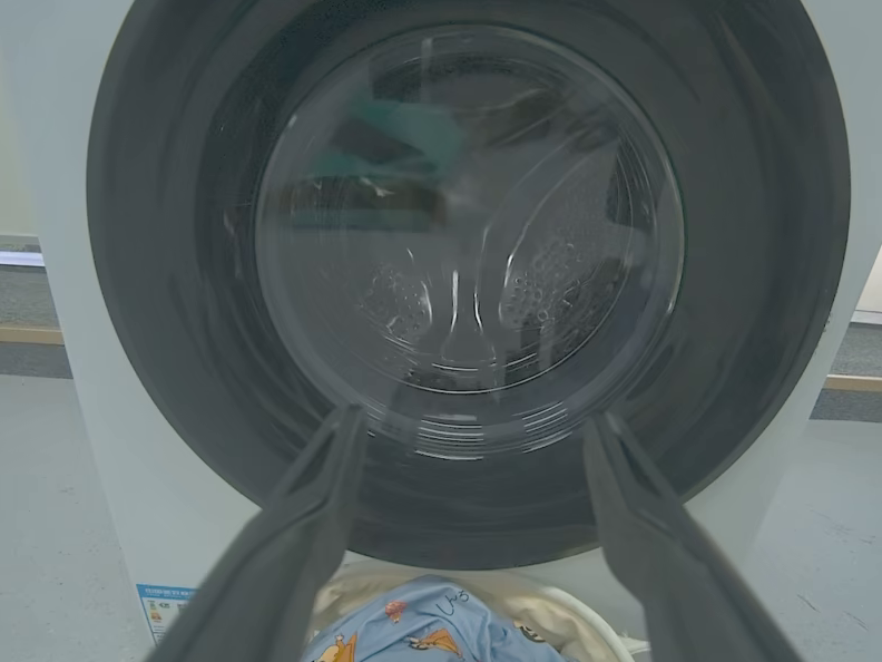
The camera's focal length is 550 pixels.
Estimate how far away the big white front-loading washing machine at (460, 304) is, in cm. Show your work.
Physical size ≈ 54.9 cm
Edge pixels: (56, 304), (854, 304)
Size in pixels = 854 − 56 = 798 px
Depth = focal length × physical size ÷ size in pixels = 550 × 54.9 ÷ 798 = 37.8 cm
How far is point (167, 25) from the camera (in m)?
0.264
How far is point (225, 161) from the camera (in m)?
0.319
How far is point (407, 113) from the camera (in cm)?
32.9
